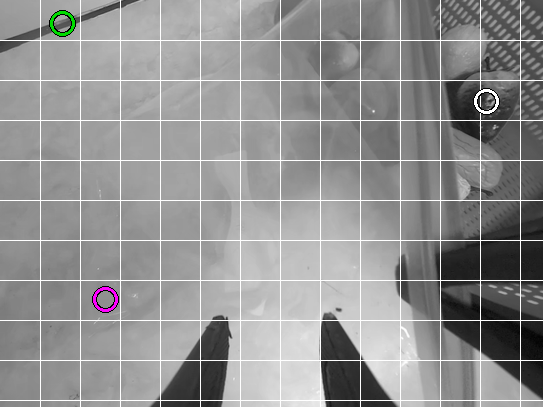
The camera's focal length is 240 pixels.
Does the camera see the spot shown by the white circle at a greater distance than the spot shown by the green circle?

No

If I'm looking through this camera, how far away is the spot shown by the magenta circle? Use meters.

Approx. 0.277m

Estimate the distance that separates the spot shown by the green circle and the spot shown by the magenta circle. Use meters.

Approx. 0.406m

